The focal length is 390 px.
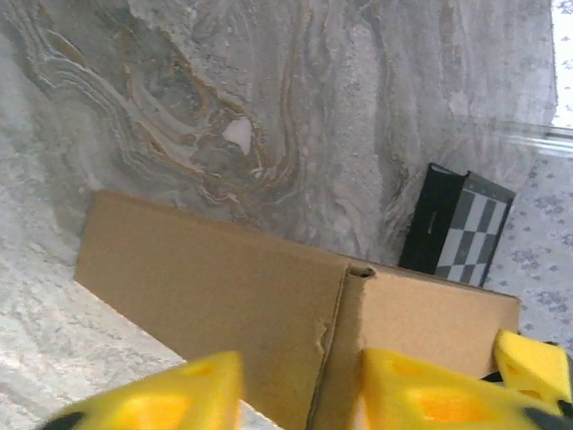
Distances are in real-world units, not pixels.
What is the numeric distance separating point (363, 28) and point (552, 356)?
23.2cm

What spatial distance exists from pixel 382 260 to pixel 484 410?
1.091ft

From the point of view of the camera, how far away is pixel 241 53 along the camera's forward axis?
0.692 ft

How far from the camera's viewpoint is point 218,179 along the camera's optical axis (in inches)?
8.80

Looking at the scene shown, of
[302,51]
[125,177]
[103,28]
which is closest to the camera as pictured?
[103,28]

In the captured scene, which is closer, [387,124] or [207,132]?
[207,132]

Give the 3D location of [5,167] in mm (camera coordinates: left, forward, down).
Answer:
(109, 152, -19)

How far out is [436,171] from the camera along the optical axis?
0.396m

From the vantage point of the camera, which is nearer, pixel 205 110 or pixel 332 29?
pixel 205 110

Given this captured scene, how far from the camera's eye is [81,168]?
171 millimetres

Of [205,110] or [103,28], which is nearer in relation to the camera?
[103,28]

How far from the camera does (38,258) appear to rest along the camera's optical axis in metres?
0.169

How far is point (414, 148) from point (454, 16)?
0.123 meters

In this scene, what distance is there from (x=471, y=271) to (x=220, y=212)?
14.23 inches

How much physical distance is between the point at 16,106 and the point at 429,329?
0.168 metres

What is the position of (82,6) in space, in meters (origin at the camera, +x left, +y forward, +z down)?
(0.080, 0.155, -0.082)

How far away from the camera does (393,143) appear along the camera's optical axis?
34.2cm

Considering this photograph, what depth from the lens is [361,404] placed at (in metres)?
0.083

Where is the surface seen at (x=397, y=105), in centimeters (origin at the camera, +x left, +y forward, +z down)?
(-9.4, 33.0, -9.3)

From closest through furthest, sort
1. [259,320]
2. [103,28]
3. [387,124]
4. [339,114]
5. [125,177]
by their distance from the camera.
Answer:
[259,320], [103,28], [125,177], [339,114], [387,124]

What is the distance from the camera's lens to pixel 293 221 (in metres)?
0.280

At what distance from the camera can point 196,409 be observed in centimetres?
6.4

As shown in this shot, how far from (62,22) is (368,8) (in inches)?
7.83
